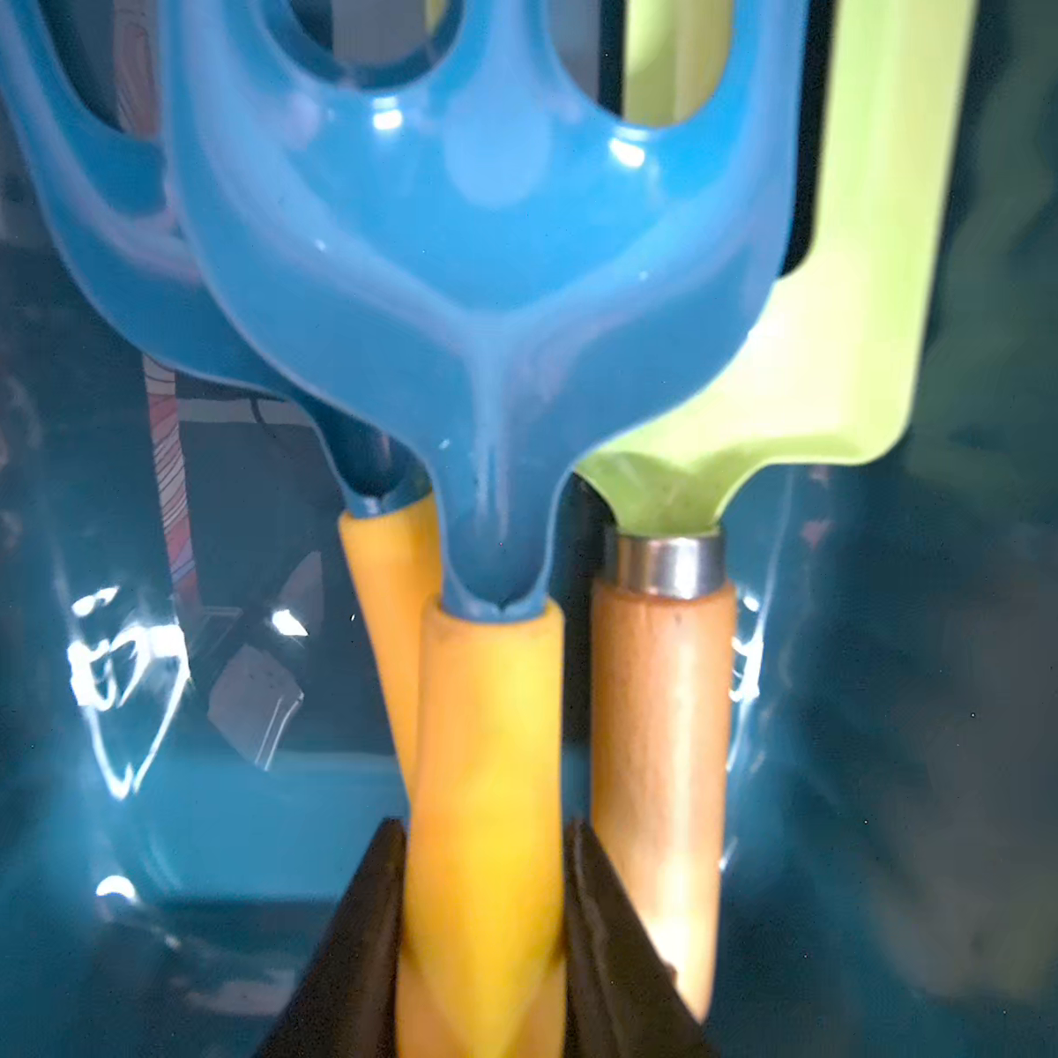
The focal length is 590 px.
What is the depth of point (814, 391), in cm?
8.9
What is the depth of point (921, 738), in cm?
8.8
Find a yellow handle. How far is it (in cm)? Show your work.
Position in the image: (483, 989)
Edge pixels: (410, 829), (561, 829)
Apparent size = 561 − 410 = 151 px
True size ≈ 1.9 cm
Distance = focal length × true size / apparent size = 590 × 1.9 / 151 = 7.4 cm
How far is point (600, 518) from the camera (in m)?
0.104
